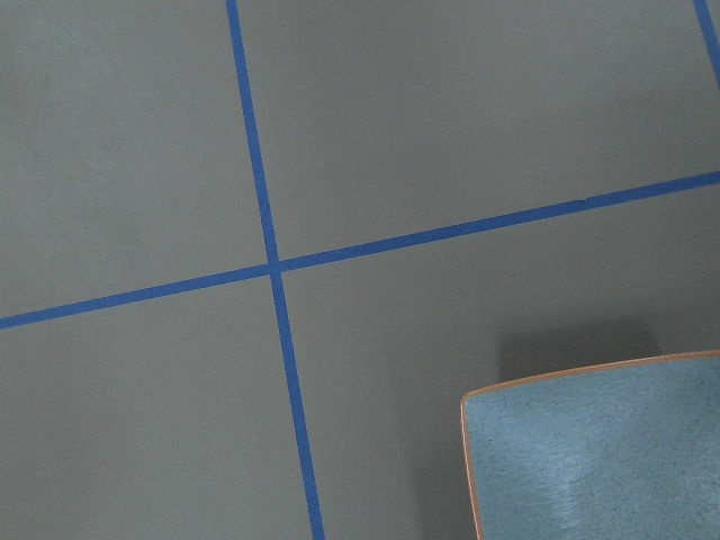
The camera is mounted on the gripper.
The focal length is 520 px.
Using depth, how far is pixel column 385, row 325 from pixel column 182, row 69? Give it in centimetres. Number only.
31.0
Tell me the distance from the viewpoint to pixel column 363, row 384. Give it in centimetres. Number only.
44.4
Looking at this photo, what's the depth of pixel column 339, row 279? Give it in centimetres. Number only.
45.6
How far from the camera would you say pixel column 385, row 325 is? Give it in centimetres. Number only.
44.7
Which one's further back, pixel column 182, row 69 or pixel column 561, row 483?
pixel column 182, row 69
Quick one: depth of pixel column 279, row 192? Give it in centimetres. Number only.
47.2
